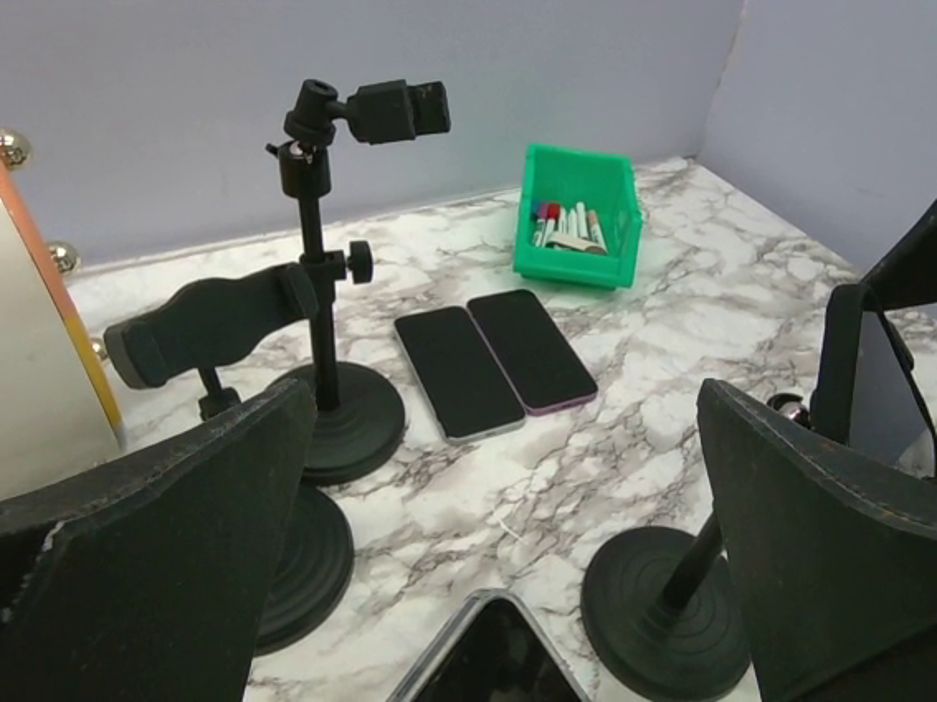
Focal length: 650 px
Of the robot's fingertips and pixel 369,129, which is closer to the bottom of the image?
the robot's fingertips
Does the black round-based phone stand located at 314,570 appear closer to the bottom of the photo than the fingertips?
yes
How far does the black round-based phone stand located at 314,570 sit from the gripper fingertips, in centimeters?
29.9 cm
